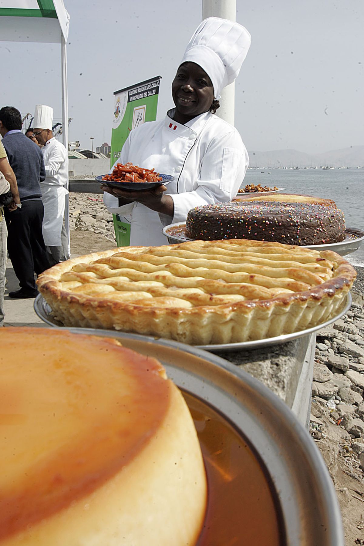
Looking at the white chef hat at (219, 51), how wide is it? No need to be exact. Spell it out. Twenty-two centimetres
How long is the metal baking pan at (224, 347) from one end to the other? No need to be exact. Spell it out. Fifty-five centimetres
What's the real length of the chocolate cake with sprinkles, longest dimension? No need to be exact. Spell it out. Forty-three centimetres
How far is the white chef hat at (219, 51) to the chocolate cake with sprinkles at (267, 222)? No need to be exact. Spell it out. Eighty-seven centimetres
